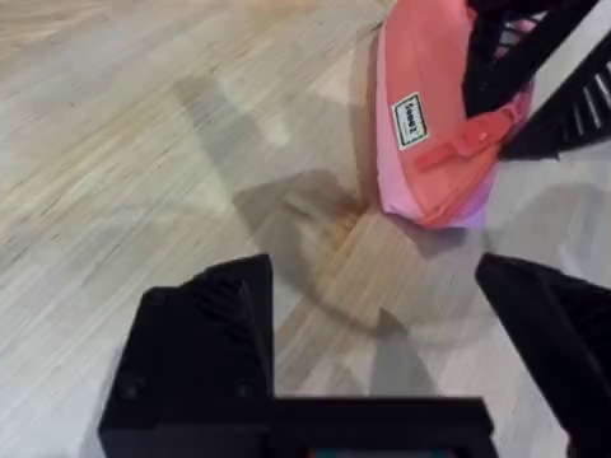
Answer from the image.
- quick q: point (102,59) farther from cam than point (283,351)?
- yes
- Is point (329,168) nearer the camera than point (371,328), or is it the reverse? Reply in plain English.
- Point (371,328) is closest.
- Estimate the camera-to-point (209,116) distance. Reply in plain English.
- Approximately 0.303 m.
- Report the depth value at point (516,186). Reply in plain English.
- Maybe 0.388 m.
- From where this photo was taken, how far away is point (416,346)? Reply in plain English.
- 0.279 m, roughly.
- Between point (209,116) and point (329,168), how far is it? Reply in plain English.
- Looks like 0.088 m.
